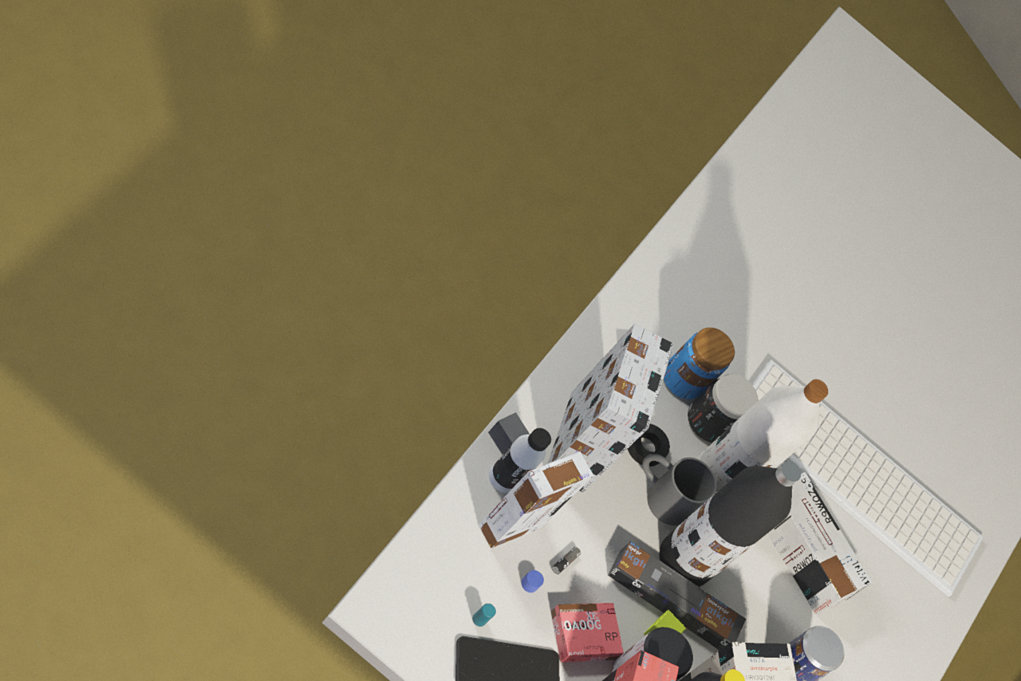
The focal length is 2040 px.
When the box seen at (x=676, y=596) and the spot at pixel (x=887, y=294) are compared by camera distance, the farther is the spot at pixel (x=887, y=294).
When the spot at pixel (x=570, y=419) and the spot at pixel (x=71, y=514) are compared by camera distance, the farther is the spot at pixel (x=71, y=514).
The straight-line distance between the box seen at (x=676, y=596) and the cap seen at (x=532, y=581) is 22 cm.
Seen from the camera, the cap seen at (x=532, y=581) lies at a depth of 282 cm.
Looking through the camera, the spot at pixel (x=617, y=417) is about 277 cm away.
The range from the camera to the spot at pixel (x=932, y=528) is 315 cm.
